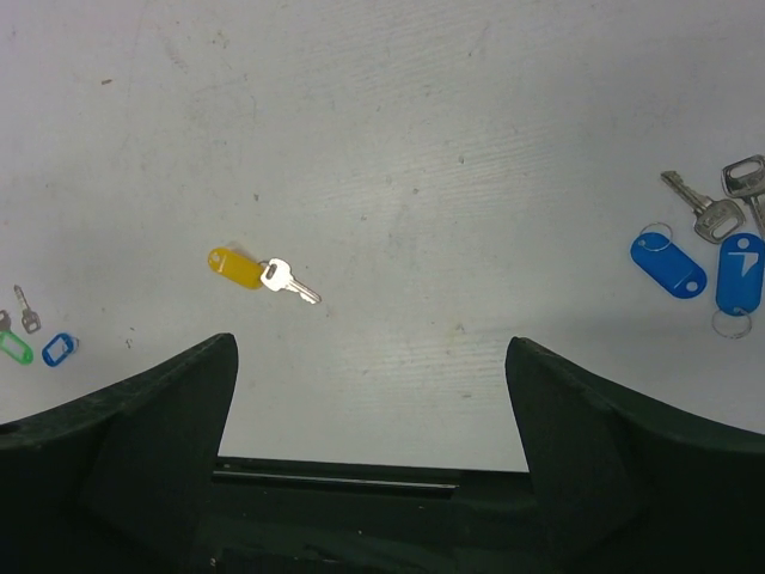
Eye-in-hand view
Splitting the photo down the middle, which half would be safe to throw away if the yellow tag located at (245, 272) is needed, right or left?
right

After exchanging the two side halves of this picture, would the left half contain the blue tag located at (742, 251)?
yes

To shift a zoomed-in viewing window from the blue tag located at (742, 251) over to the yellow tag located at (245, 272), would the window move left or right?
left

